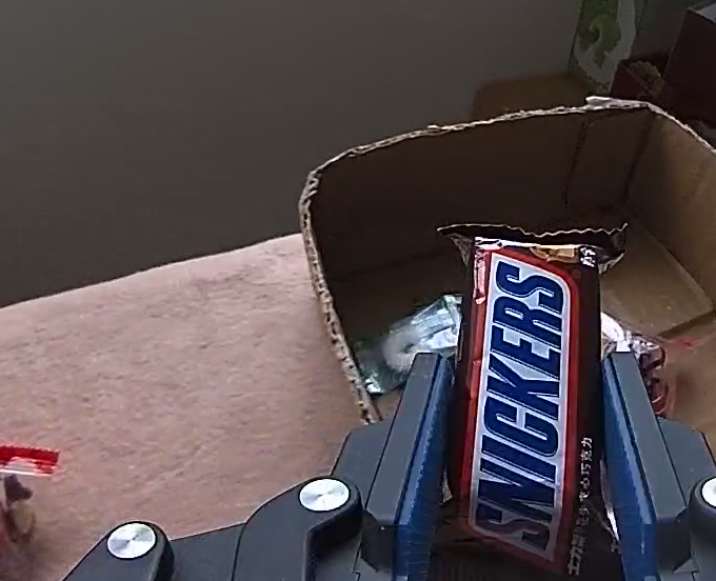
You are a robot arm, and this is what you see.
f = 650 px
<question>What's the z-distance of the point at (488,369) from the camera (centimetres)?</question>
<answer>The point at (488,369) appears at a camera distance of 11.3 cm.</answer>
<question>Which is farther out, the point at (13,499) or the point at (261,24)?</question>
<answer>Ranking the point at (13,499) and the point at (261,24) by depth, the farther comes out as the point at (261,24).</answer>
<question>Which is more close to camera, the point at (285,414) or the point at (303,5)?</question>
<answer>Between the point at (285,414) and the point at (303,5), the one more in the foreground is the point at (285,414).</answer>
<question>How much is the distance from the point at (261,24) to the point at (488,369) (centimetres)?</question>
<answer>The point at (488,369) lies at a distance from the point at (261,24) of about 62.6 cm.</answer>
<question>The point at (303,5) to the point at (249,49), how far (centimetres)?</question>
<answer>The Euclidean distance from the point at (303,5) to the point at (249,49) measures 7.6 cm.</answer>
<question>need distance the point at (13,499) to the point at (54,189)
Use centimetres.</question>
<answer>The distance from the point at (13,499) to the point at (54,189) is 59.4 cm.</answer>
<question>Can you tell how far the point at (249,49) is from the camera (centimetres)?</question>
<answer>From where the picture was taken, the point at (249,49) is about 66.8 cm away.</answer>
